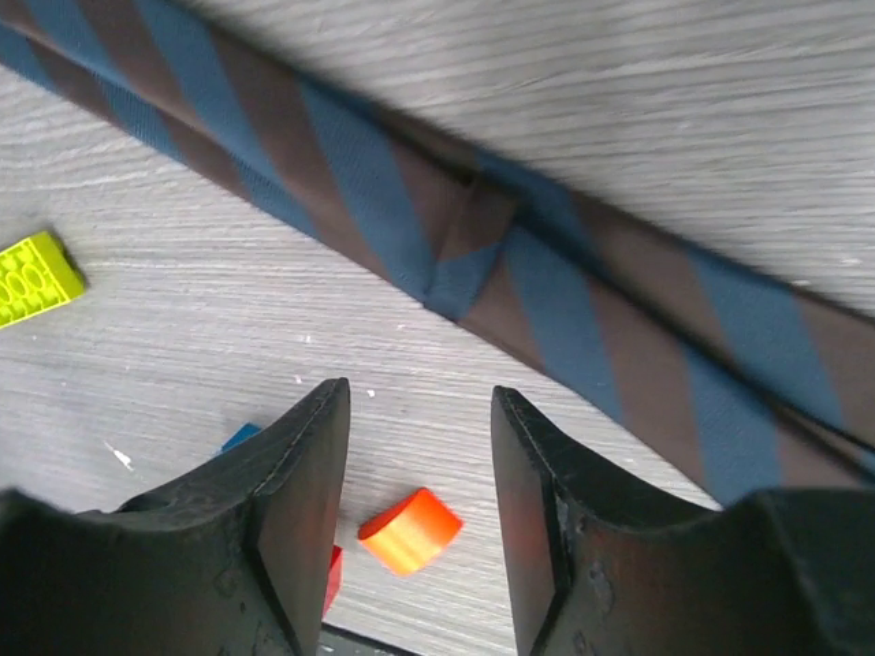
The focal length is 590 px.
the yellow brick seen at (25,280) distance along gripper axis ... 10.8 centimeters.
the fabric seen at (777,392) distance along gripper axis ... 0.8 centimeters.
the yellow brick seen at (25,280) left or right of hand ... Left.
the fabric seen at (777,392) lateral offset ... Right: 10.0 centimeters.
